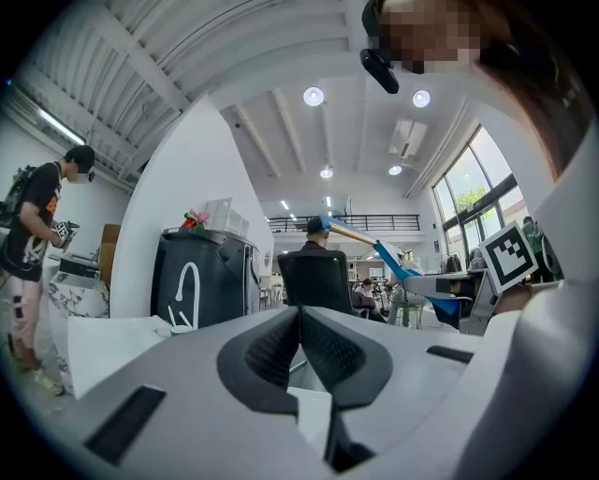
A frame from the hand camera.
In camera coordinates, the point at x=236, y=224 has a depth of 271.0 centimetres.
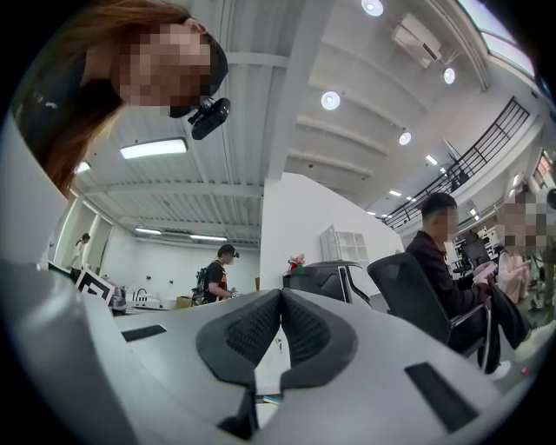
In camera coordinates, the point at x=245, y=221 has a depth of 372.8 centimetres.
